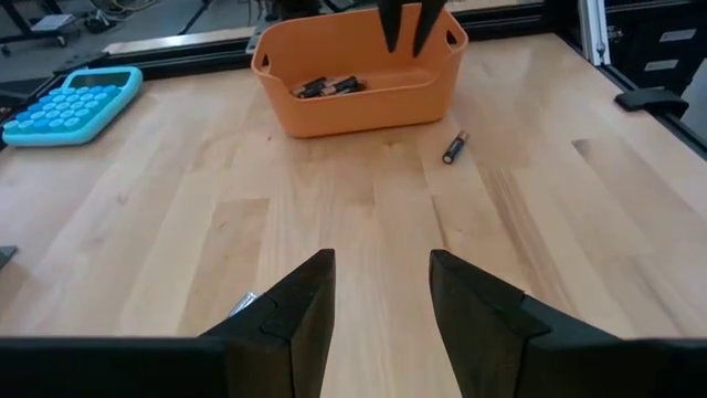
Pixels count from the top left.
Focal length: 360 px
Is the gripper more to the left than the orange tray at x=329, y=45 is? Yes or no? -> no
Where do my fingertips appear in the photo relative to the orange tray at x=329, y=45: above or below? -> below
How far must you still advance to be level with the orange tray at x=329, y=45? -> 36 centimetres
